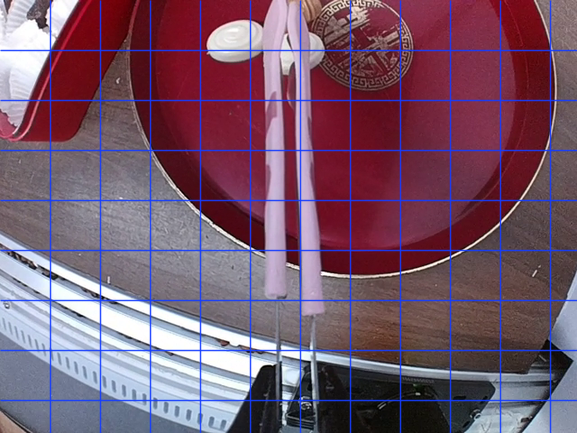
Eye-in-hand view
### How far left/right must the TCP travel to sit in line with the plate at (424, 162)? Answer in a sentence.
With respect to the gripper tips, the lateral displacement of the plate at (424, 162) is 0.09 m to the right.

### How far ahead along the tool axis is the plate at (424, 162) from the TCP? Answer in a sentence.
Along the tool axis, the plate at (424, 162) sits beyond the tool tip by 0.13 m.

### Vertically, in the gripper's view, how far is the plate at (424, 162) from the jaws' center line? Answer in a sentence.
The up/down offset of the plate at (424, 162) from the tool axis, in the gripper frame, is 0.04 m up.

